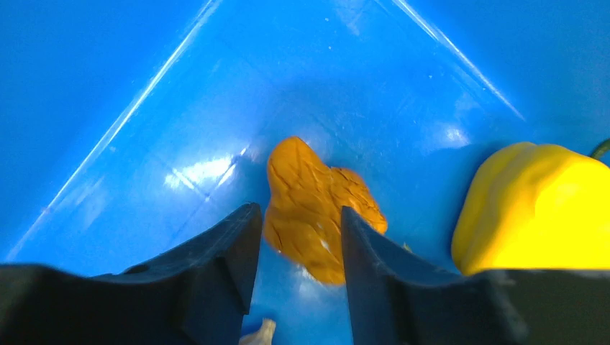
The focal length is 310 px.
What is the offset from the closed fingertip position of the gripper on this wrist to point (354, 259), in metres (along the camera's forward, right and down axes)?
(-0.054, 0.019, 0.009)

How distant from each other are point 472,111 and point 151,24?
18.7cm

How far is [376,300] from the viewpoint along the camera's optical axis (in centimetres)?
6.5

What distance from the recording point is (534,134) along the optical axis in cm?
19.5

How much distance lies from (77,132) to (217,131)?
71 mm

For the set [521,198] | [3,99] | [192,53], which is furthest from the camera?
[192,53]

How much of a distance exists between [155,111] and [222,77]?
42mm

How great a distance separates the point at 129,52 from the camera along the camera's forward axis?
0.154m

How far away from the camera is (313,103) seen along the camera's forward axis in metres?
0.183

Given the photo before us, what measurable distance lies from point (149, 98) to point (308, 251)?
12.2 cm

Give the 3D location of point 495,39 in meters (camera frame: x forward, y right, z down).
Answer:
(0.170, 0.103, -0.075)

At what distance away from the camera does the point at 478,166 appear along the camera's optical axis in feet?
0.642

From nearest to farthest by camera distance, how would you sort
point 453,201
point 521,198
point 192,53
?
1. point 521,198
2. point 192,53
3. point 453,201

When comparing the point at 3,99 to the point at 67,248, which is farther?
the point at 67,248

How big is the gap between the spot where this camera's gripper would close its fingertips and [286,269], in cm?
5.8

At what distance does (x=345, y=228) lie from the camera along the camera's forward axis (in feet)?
0.394

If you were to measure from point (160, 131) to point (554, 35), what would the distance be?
0.208 meters

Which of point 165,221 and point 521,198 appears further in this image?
point 165,221

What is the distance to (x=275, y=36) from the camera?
177 mm

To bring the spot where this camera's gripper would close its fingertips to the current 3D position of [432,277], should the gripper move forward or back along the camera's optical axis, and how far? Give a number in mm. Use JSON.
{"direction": "back", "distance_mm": 84}

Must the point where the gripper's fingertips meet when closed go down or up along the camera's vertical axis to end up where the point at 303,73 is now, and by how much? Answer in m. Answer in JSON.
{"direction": "up", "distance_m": 0.076}

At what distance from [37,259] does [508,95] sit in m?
0.295

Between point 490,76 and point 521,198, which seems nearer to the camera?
point 521,198

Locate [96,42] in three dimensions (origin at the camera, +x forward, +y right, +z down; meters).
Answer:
(0.135, -0.093, -0.058)

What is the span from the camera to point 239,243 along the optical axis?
0.108 meters

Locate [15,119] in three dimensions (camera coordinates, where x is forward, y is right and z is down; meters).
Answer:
(0.129, -0.123, -0.024)

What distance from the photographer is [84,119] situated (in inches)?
6.34
